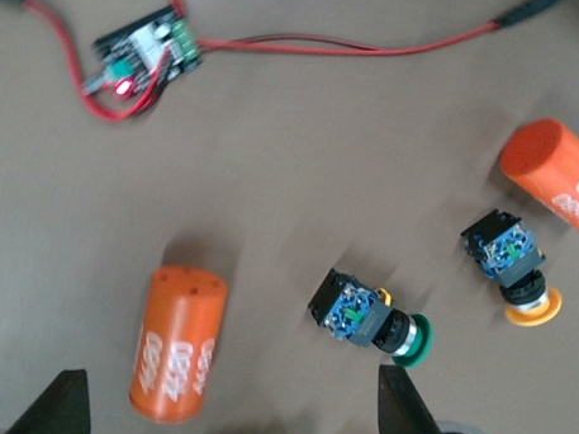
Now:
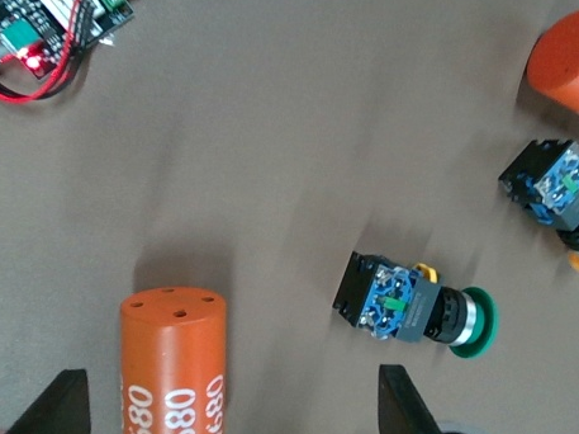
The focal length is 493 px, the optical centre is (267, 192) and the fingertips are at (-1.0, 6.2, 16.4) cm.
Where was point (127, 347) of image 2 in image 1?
[150, 305]
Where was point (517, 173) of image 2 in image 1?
[474, 233]
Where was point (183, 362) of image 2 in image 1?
[188, 325]
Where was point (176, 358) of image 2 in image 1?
[185, 321]
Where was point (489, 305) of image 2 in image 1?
[427, 330]
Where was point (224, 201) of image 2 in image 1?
[241, 212]
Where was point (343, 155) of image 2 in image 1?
[339, 194]
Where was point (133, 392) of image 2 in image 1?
[149, 338]
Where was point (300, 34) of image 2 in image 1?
[325, 98]
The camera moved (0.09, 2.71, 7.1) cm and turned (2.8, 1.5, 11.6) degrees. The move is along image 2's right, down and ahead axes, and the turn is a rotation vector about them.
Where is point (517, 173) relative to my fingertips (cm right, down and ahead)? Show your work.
Same point in image 1: (474, 233)
Lens distortion: small
Corrected for the turn = (474, 233) rotated by (-2.8, -1.5, -11.6) degrees = (466, 216)
Disparity in x = 466 - 517 = -51 px
Pixels from centre = 466 - 267 = 199 px
Depth = (focal length * move right - pixels from centre * move ahead) / disparity = (493 * 0.09 - 199 * 7.1) / (-51) = (44.37 - 1412.9) / (-51) = -1368.53 / (-51) = 26.8 cm
Right of the camera ~ 13.7 cm
Down from the camera ~ -1.0 cm
Offset = (right, down, depth) - fingertips = (13.7, -1.0, 26.8) - (-1.0, 6.2, 16.4) = (14.7, -7.2, 10.4) cm
Would the fingertips close on that exact spot? no
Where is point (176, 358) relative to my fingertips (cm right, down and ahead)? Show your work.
Same point in image 1: (185, 321)
Lens distortion: small
Corrected for the turn = (185, 321) rotated by (-2.8, -1.5, -11.6) degrees = (201, 363)
Disparity in x = 201 - 176 = 25 px
Pixels from centre = 201 - 267 = -66 px
Depth = (focal length * move right - pixels from centre * move ahead) / disparity = (493 * 0.09 - (-66) * 7.1) / 25 = (44.37 - (-468.6)) / 25 = 512.97 / 25 = 20.5 cm
Right of the camera = (x - centre x) * depth / focal length = (176 - 267) * 20.5 / 493 = -3.8 cm
Down from the camera = (y - centre y) * depth / focal length = (358 - 192) * 20.5 / 493 = 6.9 cm
Offset = (right, down, depth) - fingertips = (-3.8, 6.9, 20.5) - (-1.0, 6.2, 16.4) = (-2.8, 0.7, 4.1) cm
Would the fingertips close on that exact spot? no
